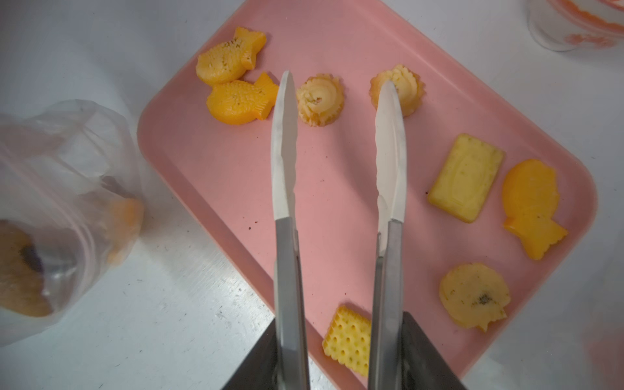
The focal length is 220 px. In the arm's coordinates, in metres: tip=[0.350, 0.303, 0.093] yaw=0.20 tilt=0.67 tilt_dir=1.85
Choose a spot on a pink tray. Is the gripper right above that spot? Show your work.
Pink tray: at (345, 38)
Spot straight below the gripper: (336, 295)
Error right in the picture ≈ 0.009 m
Error up in the picture ≈ 0.204 m
Picture right, in the arm's axes = (cos(yaw), sin(yaw)) = (cos(0.20), sin(0.20)) = (0.980, 0.199)
Picture up, in the arm's axes = (-sin(yaw), cos(yaw)) = (-0.199, 0.980)
Move = error right * picture right + error up * picture up = 0.009 * (0.980, 0.199) + 0.204 * (-0.199, 0.980) = (-0.032, 0.202) m
New position = tip + move = (0.350, 0.303) + (-0.032, 0.202) = (0.318, 0.505) m
Distance to move = sqrt((-0.032)^2 + 0.202^2) = 0.205 m
Lined up (within 0.02 m)? 0.205 >= 0.02, so no
